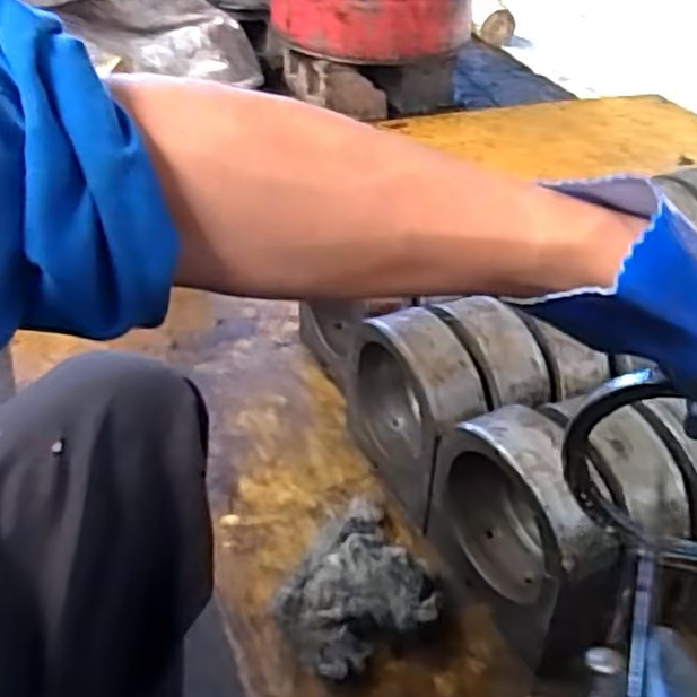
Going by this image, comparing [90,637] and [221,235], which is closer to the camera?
[221,235]

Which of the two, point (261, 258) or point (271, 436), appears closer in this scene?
point (261, 258)

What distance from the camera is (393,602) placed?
91.5 centimetres

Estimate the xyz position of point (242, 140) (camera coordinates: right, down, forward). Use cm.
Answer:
(-4.2, -8.3, 31.3)

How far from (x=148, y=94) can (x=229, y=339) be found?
1.13 m

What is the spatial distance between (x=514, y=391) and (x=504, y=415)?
101 mm

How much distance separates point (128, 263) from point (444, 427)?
69.9 centimetres

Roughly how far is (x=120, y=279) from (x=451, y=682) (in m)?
0.75

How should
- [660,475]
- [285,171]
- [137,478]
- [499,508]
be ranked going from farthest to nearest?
[499,508] > [660,475] > [137,478] > [285,171]

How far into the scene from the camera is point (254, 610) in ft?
3.20

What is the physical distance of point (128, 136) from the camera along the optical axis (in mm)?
295

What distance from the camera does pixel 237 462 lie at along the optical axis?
46.63 inches

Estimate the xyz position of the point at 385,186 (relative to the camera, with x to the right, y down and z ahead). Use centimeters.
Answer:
(1.6, -6.9, 33.1)

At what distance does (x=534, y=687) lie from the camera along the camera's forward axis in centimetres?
90.9

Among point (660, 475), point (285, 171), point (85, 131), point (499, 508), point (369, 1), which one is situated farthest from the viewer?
point (369, 1)

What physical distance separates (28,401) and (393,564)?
52.0 cm

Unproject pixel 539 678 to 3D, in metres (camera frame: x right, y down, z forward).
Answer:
(0.222, 0.380, 0.919)

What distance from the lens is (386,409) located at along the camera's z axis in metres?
1.14

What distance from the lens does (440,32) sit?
2196 mm

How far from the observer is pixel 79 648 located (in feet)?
1.84

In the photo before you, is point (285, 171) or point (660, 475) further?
point (660, 475)

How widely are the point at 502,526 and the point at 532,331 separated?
256mm

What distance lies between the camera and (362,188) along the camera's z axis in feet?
1.08
